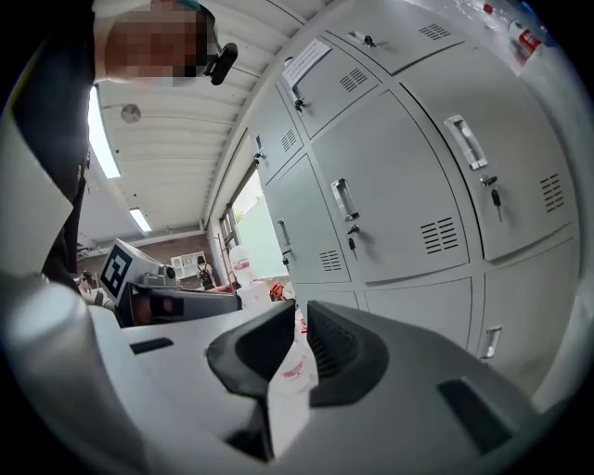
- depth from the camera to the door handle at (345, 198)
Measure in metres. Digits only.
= 0.345
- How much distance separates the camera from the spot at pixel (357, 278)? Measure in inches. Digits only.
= 14.3
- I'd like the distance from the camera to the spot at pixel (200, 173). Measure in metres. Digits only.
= 2.298
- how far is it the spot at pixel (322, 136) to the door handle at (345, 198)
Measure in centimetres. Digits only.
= 20.4
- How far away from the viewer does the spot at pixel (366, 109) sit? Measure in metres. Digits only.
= 0.259
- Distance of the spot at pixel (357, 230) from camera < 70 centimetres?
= yep
